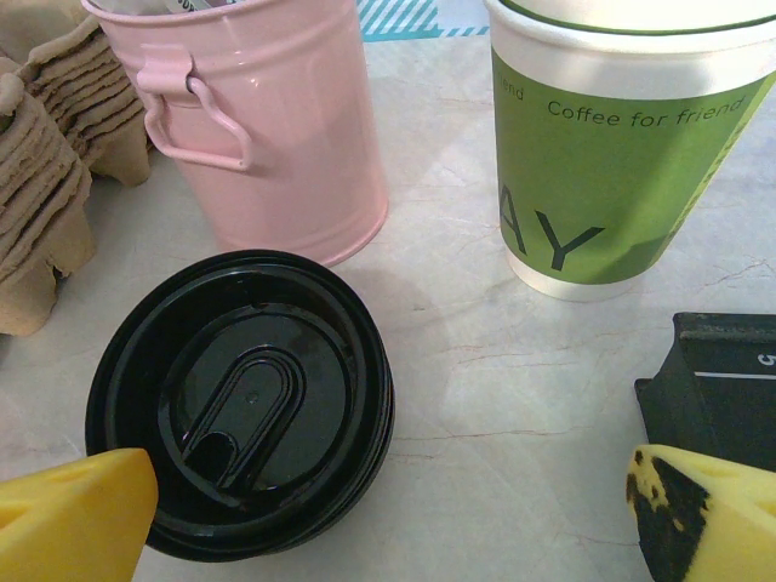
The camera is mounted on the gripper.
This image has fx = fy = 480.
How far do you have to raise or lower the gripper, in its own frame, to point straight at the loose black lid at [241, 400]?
27 millimeters down
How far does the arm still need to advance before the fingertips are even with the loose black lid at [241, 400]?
55 millimeters
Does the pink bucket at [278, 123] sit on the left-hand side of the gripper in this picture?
yes
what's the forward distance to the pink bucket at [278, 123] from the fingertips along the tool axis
106 millimeters
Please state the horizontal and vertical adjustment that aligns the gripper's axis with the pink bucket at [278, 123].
38 millimeters left, 52 millimeters up
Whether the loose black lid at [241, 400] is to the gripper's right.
no
